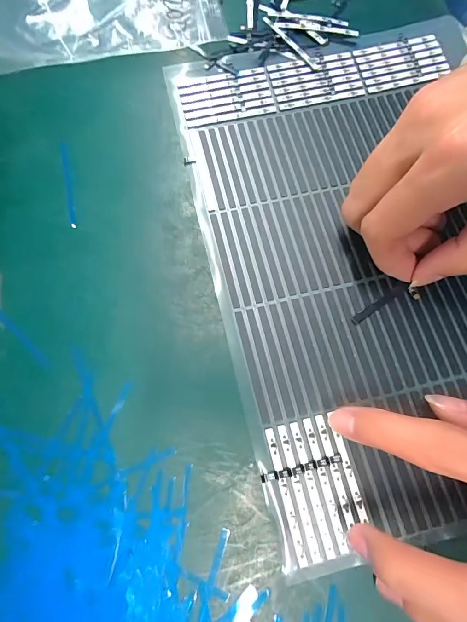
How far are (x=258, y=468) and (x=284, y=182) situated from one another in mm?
165

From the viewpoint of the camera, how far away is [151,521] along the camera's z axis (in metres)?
0.160

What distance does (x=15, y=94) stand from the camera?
225 millimetres

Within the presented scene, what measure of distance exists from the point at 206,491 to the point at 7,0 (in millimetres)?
339

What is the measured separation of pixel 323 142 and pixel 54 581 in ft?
0.919

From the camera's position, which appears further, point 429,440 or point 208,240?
point 208,240

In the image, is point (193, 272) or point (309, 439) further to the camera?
point (193, 272)

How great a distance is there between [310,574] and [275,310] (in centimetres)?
12.5

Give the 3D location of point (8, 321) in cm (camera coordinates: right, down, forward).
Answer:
(-11.9, 0.5, 18.2)

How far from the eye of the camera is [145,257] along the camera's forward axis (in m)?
0.198

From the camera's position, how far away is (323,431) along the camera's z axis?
0.562 feet

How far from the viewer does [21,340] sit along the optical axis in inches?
7.02

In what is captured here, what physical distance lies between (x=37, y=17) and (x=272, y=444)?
0.313 meters

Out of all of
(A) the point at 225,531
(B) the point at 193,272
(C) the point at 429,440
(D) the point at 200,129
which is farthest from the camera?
(D) the point at 200,129

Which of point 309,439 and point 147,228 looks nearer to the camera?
point 309,439

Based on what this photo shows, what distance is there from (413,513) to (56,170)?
27.5cm

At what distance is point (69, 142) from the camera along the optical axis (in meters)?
0.223

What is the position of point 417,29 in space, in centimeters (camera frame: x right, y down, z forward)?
(13.3, -20.4, 24.8)

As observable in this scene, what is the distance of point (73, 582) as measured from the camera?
0.151 m

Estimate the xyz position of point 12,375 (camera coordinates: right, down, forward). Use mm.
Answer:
(-112, 33, 174)

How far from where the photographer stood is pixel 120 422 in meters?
0.171

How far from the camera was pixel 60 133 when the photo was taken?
0.736ft

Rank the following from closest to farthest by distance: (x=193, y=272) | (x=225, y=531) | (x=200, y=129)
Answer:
(x=225, y=531) < (x=193, y=272) < (x=200, y=129)
